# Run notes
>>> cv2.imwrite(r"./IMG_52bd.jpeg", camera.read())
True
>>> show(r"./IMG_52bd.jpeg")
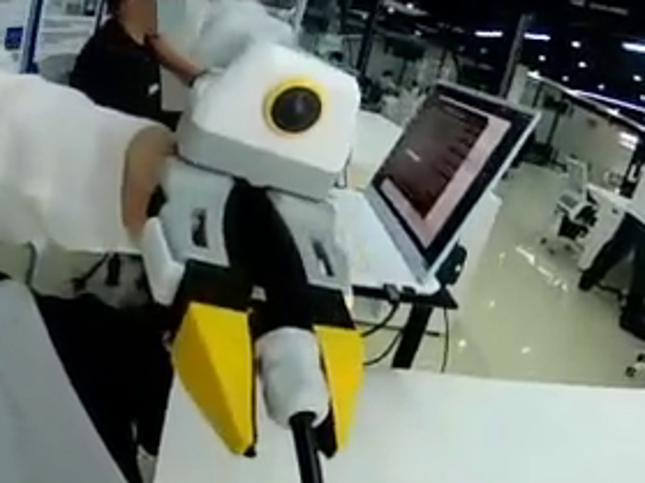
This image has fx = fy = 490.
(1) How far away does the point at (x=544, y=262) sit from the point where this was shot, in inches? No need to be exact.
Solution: Approx. 159 inches.
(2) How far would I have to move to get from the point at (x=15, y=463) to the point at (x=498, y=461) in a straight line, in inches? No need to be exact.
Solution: Approx. 20 inches.
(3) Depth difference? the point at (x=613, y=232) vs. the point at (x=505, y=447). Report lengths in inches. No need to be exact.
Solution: Approx. 112 inches.
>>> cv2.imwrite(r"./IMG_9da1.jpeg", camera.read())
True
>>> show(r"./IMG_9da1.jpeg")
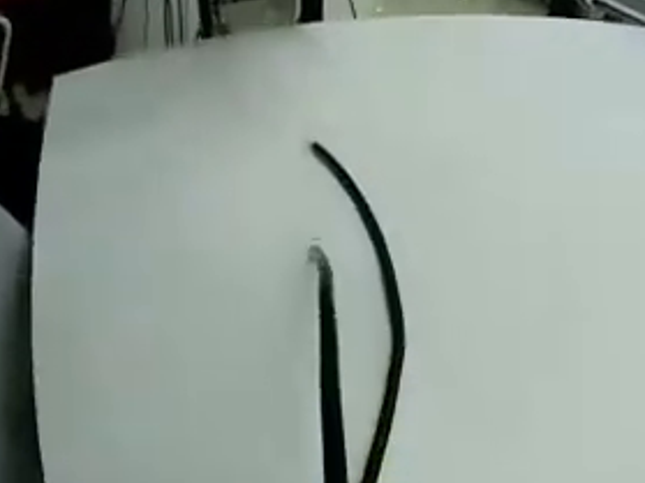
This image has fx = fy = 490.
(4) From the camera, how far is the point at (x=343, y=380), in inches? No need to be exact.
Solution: Approx. 9 inches.
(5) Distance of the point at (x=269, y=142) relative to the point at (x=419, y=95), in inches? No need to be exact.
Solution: Approx. 6 inches.
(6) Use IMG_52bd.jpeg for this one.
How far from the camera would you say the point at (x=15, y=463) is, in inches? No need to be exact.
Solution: Approx. 9 inches.
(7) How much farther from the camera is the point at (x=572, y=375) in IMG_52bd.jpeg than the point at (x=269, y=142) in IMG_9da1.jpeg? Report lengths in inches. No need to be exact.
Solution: 77 inches.
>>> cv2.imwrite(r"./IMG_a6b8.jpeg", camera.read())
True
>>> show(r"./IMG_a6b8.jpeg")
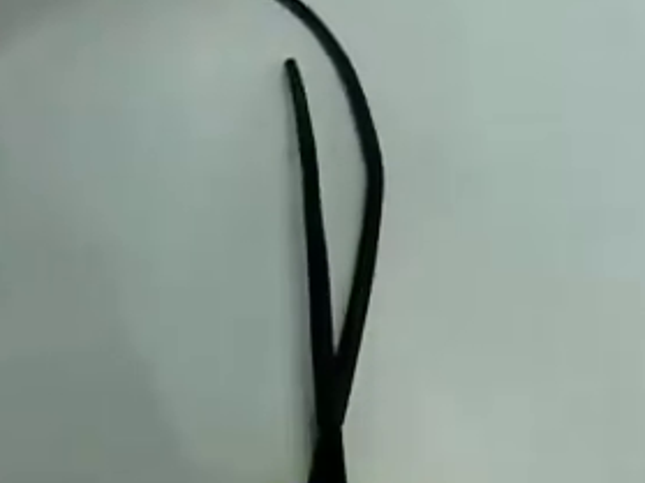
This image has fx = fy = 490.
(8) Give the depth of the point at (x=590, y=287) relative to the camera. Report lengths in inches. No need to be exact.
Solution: Approx. 6 inches.
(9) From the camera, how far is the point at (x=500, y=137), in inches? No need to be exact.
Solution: Approx. 8 inches.
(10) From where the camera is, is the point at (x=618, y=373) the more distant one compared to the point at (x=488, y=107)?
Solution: No.
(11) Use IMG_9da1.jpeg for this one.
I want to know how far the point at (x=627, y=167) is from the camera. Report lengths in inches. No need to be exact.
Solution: Approx. 15 inches.
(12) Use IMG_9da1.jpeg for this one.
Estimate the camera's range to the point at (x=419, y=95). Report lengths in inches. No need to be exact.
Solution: Approx. 17 inches.
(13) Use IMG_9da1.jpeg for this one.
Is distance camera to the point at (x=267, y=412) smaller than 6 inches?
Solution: No.
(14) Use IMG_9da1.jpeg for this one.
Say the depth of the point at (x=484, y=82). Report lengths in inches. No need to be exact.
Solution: Approx. 19 inches.
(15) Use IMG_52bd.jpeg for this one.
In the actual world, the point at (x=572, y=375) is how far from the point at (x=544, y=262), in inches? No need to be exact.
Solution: Approx. 75 inches.
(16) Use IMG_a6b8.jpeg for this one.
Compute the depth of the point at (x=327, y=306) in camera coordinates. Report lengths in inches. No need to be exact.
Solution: Approx. 6 inches.
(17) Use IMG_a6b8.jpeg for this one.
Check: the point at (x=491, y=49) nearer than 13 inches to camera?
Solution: Yes.
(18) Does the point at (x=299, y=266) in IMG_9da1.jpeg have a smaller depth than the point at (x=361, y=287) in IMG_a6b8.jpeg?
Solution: No.
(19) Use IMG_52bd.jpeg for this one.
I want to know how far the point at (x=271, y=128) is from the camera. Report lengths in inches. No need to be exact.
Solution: Approx. 8 inches.
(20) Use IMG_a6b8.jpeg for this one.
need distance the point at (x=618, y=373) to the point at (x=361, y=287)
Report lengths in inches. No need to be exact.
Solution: Approx. 4 inches.
